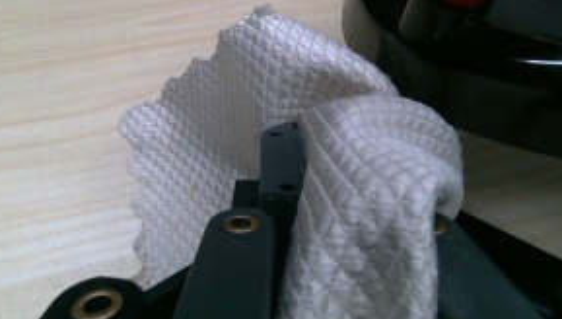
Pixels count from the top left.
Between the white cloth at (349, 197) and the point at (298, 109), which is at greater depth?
The point at (298, 109).
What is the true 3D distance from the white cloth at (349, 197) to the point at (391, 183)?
7 mm.
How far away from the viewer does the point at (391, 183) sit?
71 mm.
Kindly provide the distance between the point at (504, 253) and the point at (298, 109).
119 mm.
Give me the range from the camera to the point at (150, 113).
176 mm.
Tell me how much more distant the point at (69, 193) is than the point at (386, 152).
104 mm.
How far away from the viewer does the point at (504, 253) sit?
171 mm.
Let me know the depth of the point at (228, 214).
80 mm.
